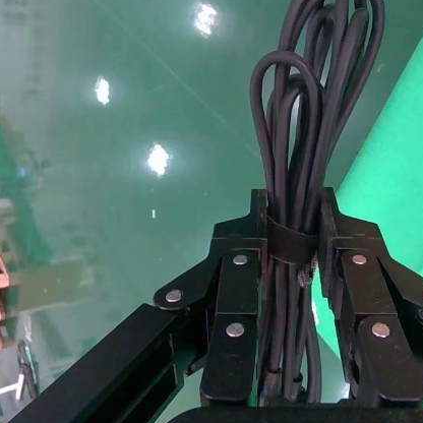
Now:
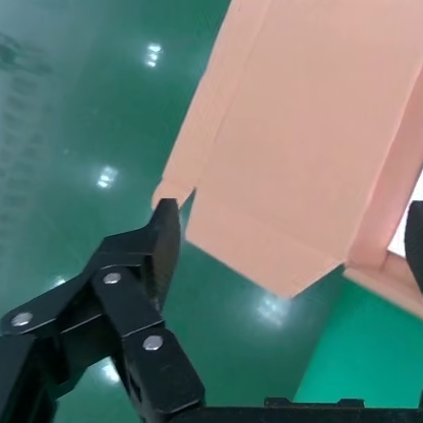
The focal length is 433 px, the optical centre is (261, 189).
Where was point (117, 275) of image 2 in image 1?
on the gripper
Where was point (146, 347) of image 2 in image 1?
on the gripper
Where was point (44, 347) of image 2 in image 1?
on the gripper
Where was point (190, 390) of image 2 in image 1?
on the gripper
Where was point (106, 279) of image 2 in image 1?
on the gripper
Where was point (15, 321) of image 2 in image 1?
on the gripper
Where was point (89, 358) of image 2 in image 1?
on the gripper
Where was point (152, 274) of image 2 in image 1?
on the gripper
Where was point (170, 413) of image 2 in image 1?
on the gripper
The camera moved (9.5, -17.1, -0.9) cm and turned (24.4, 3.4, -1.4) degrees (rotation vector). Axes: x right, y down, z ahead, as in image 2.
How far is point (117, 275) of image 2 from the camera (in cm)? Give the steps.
Same point in image 1: it moves with the camera, so can't triangulate
Estimated depth ≈ 11.1 cm
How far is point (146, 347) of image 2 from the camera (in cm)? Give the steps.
Same point in image 1: it moves with the camera, so can't triangulate
Estimated depth ≈ 8.7 cm
